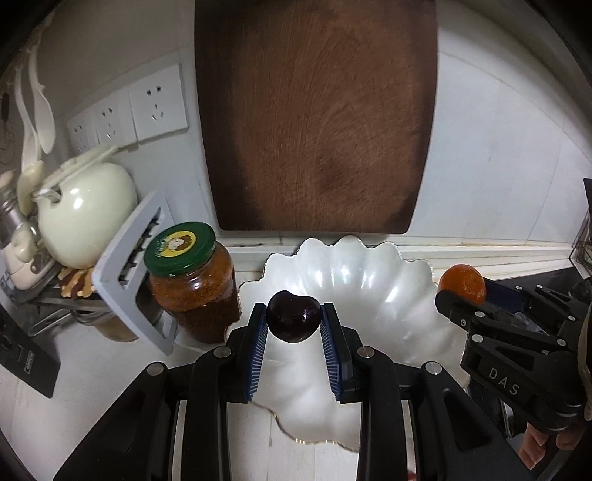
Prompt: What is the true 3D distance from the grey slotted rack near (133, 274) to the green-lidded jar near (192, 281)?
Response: 7.7 centimetres

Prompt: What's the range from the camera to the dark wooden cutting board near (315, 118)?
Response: 21.0 centimetres

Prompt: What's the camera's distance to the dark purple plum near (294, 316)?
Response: 10.9 centimetres

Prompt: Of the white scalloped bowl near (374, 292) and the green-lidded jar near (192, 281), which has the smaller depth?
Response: the green-lidded jar

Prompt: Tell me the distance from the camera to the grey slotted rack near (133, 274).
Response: 20.4 centimetres

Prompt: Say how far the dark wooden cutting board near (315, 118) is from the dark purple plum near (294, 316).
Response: 20.1 centimetres

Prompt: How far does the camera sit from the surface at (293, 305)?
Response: 11.2 centimetres

